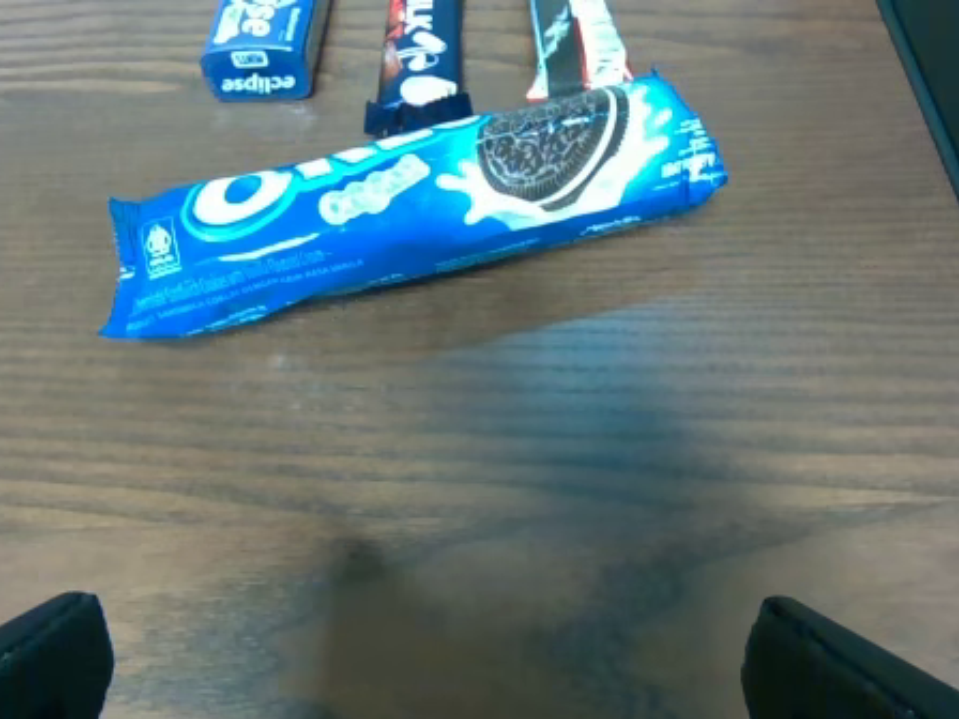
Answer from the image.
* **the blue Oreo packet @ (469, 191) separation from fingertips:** 0.132 metres
